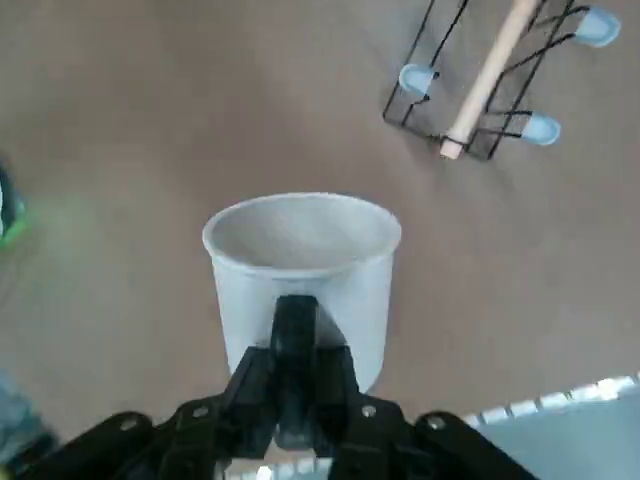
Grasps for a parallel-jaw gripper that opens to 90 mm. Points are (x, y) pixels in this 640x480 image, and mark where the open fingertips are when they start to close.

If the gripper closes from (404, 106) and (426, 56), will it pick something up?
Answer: Yes

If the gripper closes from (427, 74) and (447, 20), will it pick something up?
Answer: No

